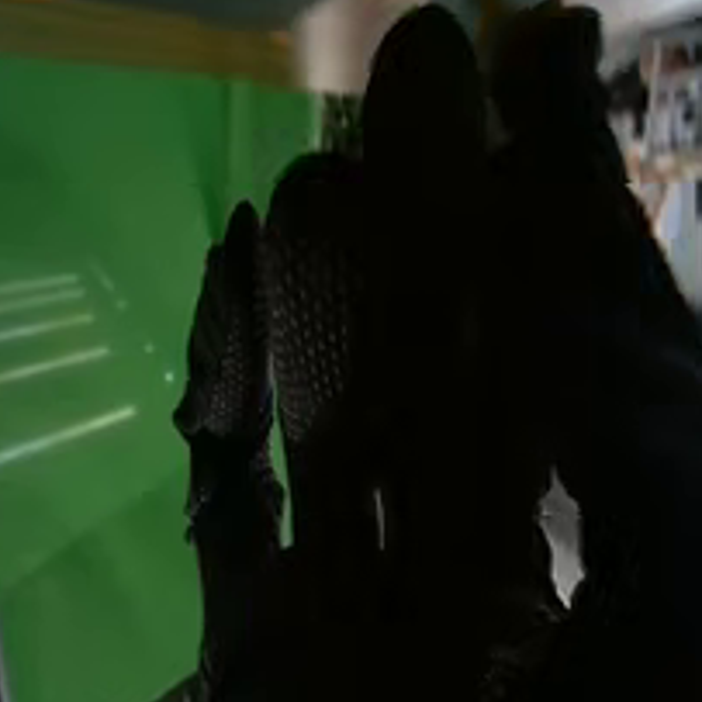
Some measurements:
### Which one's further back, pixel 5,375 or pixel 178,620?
It would be pixel 178,620.

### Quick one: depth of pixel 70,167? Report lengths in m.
1.054 meters.

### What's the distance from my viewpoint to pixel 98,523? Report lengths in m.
The depth is 1.182 meters.

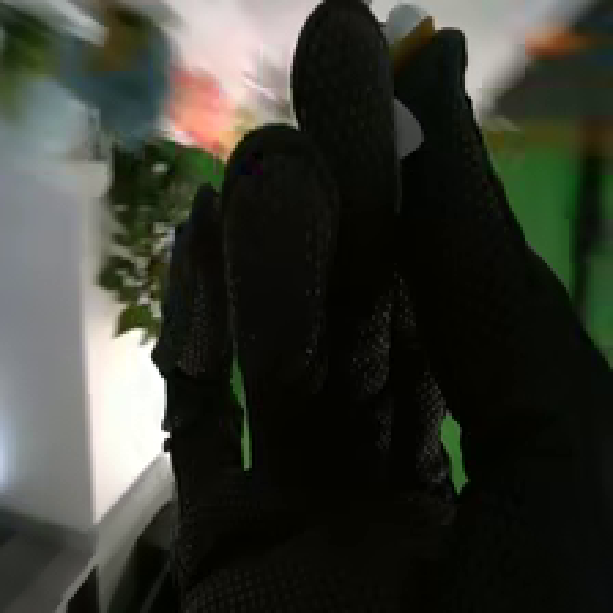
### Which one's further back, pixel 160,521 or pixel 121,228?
It would be pixel 160,521.

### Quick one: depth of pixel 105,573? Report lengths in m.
2.937 meters.

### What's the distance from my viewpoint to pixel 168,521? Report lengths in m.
The depth is 3.550 meters.

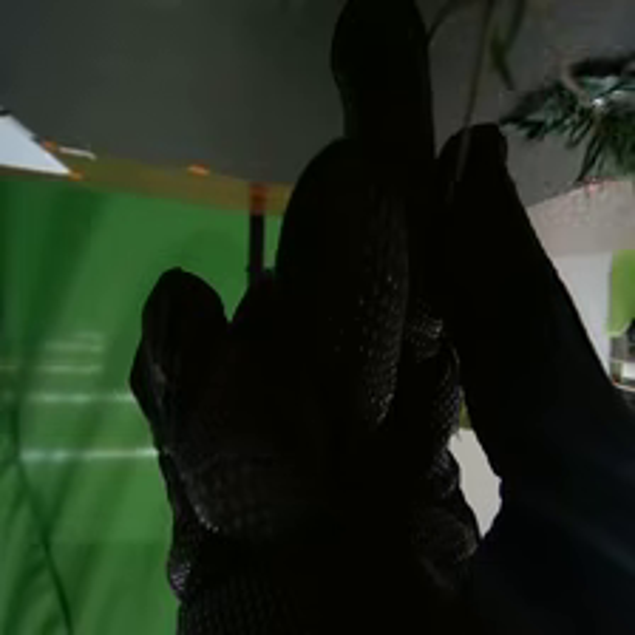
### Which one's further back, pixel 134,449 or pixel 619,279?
It would be pixel 619,279.

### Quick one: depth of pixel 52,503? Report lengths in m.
1.122 meters.

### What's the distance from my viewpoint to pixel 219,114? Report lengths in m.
The depth is 0.210 meters.

